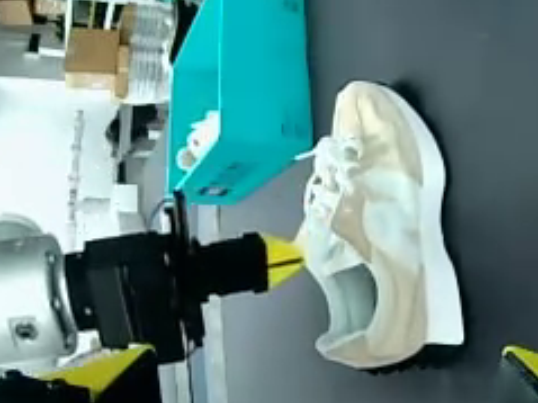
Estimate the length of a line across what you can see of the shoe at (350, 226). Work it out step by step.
Actual size ≈ 12.4 cm
Endpoints: (301, 233), (440, 216)
Size in the image = √((440 - 301)² + (233 - 216)²) = 140 px
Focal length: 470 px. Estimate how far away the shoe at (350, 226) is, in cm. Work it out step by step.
Distance from the camera = focal length × actual size / size in the image = 470 × 12.4 / 140 = 41.6 cm
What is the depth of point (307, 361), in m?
0.647
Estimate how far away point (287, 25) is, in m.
0.696
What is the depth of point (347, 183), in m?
0.403
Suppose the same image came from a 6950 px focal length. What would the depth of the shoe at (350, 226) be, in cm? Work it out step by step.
Distance from the camera = focal length × actual size / size in the image = 6950 × 12.4 / 140 = 615.6 cm
